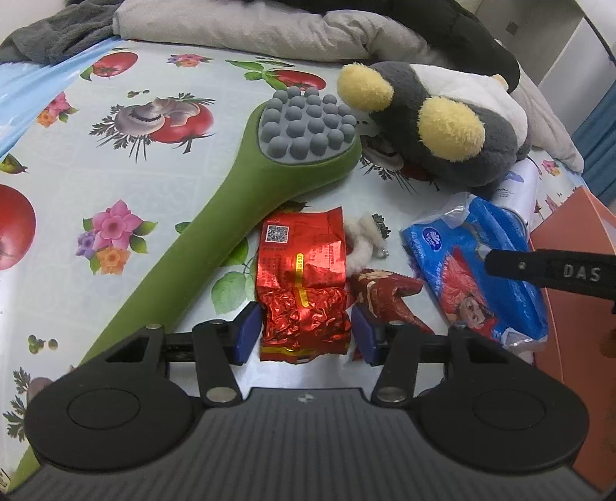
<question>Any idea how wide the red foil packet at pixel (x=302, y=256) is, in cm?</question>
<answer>5.3 cm</answer>
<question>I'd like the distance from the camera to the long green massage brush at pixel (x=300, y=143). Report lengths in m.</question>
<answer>0.196 m</answer>
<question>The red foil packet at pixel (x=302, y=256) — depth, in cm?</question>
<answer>18.0 cm</answer>
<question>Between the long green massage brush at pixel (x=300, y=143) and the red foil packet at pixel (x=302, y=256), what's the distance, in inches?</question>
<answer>3.2 in</answer>
